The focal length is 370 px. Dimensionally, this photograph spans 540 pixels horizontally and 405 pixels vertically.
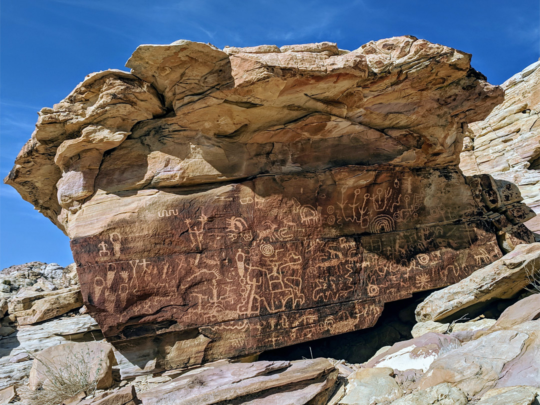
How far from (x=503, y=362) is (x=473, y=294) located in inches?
97.9

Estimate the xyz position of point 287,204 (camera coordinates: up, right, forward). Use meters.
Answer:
(-0.04, 0.32, 6.88)

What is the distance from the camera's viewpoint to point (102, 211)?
6148 millimetres

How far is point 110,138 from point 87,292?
249cm

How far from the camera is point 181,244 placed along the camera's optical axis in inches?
246

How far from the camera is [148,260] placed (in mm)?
6070

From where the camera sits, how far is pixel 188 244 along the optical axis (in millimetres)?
6270

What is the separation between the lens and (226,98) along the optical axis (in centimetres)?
616

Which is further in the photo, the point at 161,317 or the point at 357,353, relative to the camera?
the point at 357,353

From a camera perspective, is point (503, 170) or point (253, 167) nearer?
point (253, 167)

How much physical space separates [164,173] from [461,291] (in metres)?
5.49

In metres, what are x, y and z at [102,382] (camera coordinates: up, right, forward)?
(-2.61, -2.42, 5.40)

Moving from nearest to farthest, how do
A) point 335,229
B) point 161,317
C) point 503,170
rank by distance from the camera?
1. point 161,317
2. point 335,229
3. point 503,170

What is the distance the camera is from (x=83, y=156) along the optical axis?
632 centimetres

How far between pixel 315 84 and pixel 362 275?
3.54 m

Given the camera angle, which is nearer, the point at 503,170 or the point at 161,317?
the point at 161,317

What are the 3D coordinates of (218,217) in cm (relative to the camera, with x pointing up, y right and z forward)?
(-26, -90, 653)

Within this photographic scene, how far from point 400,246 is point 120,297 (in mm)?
5141

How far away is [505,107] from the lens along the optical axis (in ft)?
47.3

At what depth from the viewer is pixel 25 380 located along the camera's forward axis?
5688 mm

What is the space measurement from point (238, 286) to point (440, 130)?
494 cm

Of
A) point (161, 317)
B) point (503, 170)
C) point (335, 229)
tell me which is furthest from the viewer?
point (503, 170)

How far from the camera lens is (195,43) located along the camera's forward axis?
18.2ft
